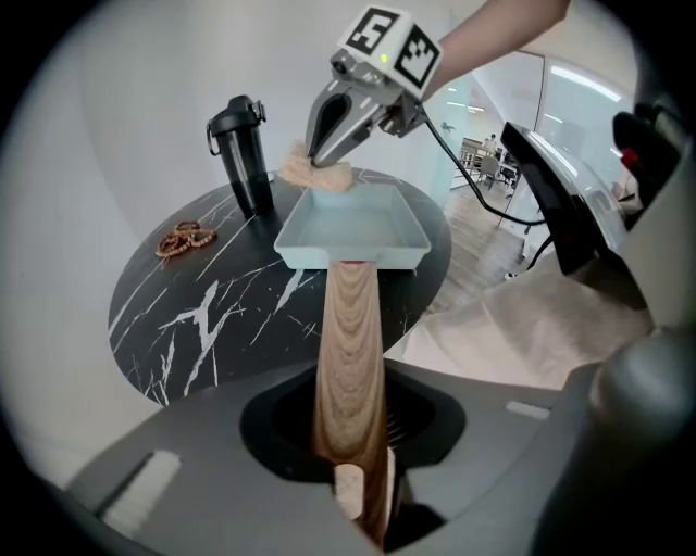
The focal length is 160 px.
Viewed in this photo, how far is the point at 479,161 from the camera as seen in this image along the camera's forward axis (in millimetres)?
2380

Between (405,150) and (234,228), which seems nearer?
(234,228)

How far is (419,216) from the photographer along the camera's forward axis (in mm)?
271

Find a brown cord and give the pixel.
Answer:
(183, 239)

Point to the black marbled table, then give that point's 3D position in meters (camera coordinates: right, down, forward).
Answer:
(206, 315), at (-0.153, 0.041, 0.141)

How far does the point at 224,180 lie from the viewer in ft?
2.072

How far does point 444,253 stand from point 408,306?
109mm

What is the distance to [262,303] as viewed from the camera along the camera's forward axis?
0.153 meters

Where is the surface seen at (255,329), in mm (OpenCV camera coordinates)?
(-85, 48, 134)

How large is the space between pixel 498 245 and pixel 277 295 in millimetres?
1865

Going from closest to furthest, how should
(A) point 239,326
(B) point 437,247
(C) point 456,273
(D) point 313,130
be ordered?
(A) point 239,326, (D) point 313,130, (B) point 437,247, (C) point 456,273

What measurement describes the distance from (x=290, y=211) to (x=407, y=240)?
221 mm

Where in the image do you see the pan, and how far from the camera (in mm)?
(353, 230), 235 mm

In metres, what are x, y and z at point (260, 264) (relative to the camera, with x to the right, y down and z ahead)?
(-0.111, -0.016, 0.192)

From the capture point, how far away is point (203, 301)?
152 millimetres

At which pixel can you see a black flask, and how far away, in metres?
[241,152], 0.207 metres

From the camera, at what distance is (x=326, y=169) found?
0.188 metres

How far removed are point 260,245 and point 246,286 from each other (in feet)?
0.249

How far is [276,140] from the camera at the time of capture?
25.54 inches

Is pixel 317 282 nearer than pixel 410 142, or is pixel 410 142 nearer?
pixel 317 282

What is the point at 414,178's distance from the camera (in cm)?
132.2
